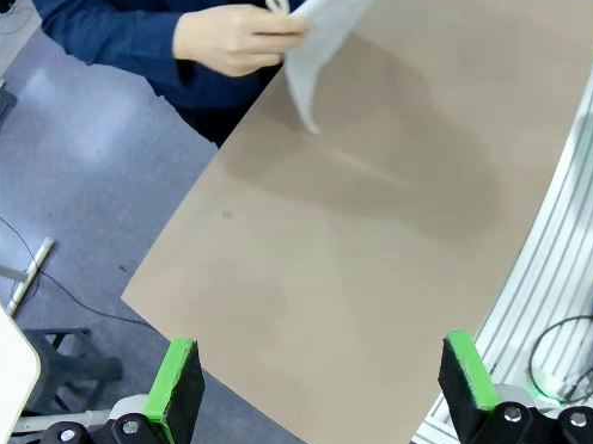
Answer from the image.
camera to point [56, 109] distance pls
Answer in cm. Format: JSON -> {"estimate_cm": 234.8}
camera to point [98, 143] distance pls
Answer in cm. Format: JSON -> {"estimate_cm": 214.7}
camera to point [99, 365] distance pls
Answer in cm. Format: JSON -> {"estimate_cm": 158.6}
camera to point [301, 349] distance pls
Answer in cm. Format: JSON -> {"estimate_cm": 71.1}
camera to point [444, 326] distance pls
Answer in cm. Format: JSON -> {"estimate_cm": 66.9}
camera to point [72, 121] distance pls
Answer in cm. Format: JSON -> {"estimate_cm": 226.7}
